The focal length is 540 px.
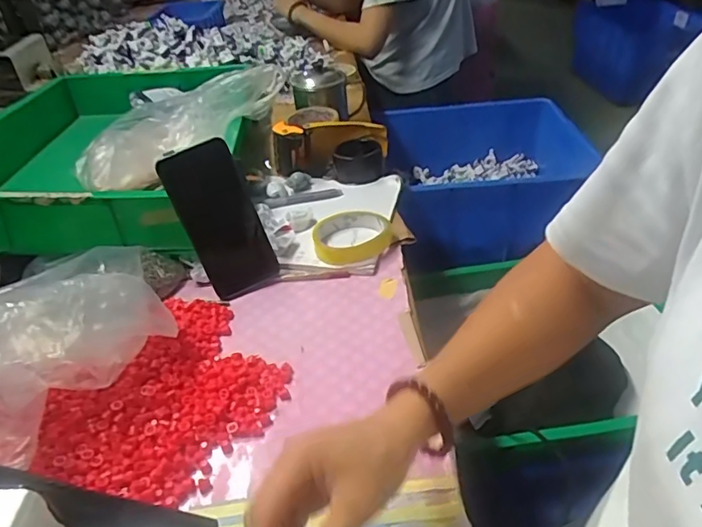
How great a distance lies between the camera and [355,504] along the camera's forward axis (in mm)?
294

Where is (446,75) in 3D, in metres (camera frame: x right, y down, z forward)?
(0.281, -0.553, 1.583)

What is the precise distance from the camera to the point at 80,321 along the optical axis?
1.489ft

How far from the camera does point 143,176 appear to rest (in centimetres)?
76.0

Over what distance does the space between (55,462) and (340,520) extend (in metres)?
0.273

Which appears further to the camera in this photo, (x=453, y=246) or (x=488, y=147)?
(x=488, y=147)

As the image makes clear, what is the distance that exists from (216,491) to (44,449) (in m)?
0.150

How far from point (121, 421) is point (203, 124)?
51.7cm

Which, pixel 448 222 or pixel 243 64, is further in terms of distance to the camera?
pixel 243 64

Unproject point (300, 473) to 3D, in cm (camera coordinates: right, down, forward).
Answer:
(-2.8, 11.6, 29.7)

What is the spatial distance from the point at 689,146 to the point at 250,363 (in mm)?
395

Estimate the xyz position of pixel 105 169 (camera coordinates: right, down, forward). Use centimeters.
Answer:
(-34.0, -13.0, 74.3)

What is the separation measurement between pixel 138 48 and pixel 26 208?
41.71 inches

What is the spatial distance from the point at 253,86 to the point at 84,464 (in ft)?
1.925

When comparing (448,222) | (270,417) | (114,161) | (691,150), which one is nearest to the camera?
(691,150)

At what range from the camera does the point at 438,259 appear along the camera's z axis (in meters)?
1.187

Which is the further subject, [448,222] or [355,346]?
[448,222]

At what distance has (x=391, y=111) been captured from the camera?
1.494 metres

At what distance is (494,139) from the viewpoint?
4.891 feet

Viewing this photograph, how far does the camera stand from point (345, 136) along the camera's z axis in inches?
32.86

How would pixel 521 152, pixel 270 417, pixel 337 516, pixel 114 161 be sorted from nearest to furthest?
pixel 337 516, pixel 270 417, pixel 114 161, pixel 521 152

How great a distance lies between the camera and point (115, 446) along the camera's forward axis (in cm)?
44.7

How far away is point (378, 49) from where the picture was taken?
1509 mm
